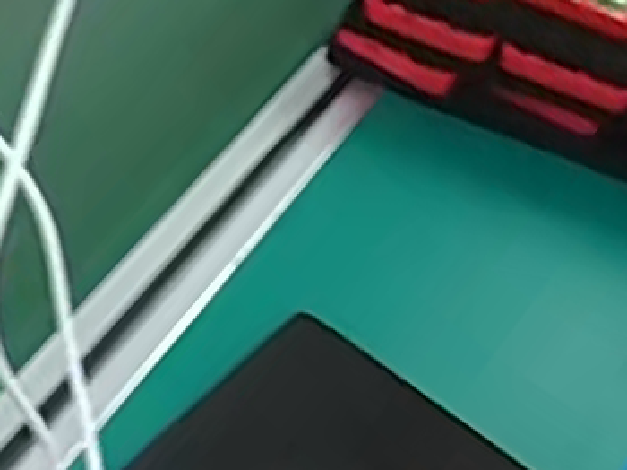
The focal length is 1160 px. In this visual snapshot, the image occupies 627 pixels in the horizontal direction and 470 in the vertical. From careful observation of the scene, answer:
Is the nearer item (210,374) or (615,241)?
(615,241)

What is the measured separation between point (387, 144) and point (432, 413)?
15.8 cm

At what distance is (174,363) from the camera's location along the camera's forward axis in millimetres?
633

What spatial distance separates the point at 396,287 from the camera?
0.589 meters

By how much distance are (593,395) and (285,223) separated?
172 mm

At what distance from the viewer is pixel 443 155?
1.792ft

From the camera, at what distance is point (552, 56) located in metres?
0.506

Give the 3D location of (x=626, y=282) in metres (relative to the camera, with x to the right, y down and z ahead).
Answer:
(0.138, 0.021, 0.518)

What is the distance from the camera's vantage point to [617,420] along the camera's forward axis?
0.556 m

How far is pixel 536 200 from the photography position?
53.2cm

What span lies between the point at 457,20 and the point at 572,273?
0.409 feet

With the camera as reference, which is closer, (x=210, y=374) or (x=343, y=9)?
(x=343, y=9)

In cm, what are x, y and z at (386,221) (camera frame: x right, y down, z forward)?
(3.5, -0.6, 57.0)

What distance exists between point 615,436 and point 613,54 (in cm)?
18.5

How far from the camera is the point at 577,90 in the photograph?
51.1 centimetres

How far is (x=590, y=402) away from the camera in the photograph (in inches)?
22.07

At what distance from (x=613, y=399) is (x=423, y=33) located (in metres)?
0.193

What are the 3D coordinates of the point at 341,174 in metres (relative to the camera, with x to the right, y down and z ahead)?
(0.013, -0.029, 0.564)

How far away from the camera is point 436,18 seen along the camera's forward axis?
519 mm

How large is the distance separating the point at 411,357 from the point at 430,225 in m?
0.080
